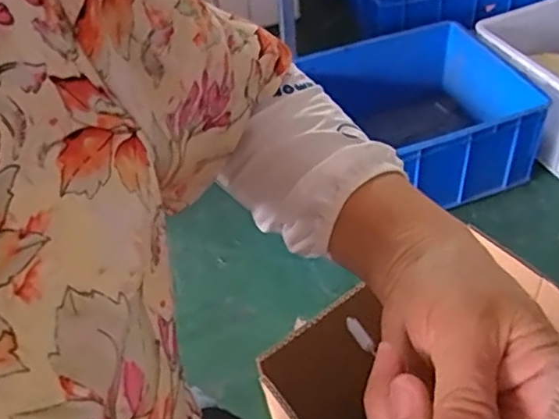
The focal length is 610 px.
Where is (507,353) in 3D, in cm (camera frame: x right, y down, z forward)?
(8.1, 5.0, 21.7)

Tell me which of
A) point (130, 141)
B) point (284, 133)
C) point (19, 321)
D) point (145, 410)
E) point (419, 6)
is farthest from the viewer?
point (419, 6)

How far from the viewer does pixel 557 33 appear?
5.195ft

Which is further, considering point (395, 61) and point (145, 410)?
point (395, 61)

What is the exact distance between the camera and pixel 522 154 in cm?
136.1

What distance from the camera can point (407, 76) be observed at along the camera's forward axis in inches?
65.68

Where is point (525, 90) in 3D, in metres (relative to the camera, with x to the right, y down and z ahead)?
(0.559, -0.274, 1.331)

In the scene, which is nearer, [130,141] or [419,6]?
[130,141]

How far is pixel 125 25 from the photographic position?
24.9 cm

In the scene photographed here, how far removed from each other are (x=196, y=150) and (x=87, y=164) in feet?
0.364

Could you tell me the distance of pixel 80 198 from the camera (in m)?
0.207

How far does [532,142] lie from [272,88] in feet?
3.714

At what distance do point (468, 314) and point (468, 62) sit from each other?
1382 millimetres

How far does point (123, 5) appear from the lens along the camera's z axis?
246mm

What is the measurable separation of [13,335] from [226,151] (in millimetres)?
181

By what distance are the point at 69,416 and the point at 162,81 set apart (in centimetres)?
15.6

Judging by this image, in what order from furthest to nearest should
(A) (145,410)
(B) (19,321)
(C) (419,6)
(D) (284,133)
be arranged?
(C) (419,6) → (D) (284,133) → (A) (145,410) → (B) (19,321)

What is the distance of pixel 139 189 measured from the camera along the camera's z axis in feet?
0.782

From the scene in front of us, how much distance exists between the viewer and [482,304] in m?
0.223

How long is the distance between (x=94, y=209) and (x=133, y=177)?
0.030 m

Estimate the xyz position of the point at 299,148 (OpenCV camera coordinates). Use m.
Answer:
(0.011, -0.034, 0.322)

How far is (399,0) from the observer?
5.269 feet
